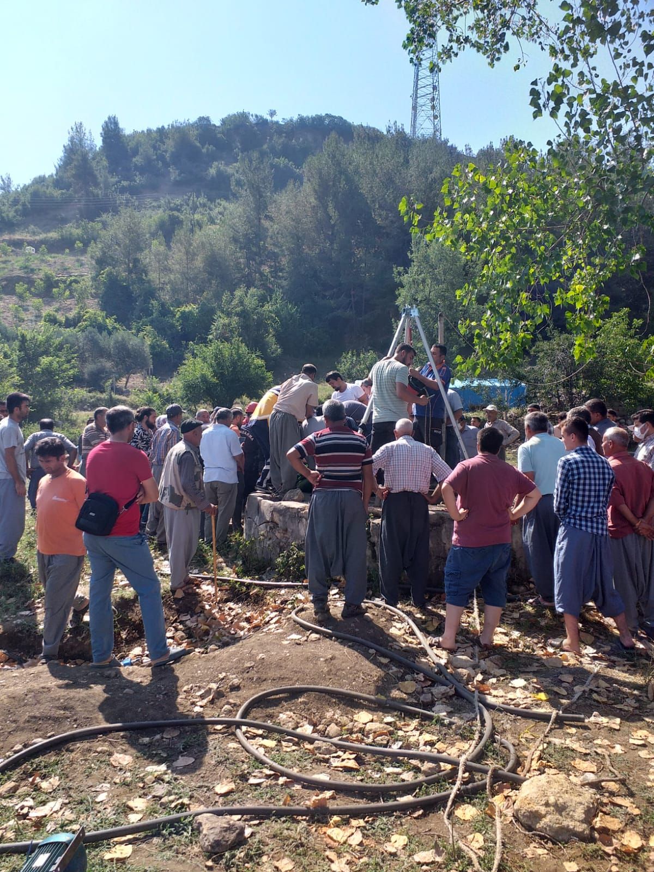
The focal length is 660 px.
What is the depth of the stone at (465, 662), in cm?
540.6
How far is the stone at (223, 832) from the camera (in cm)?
331.4
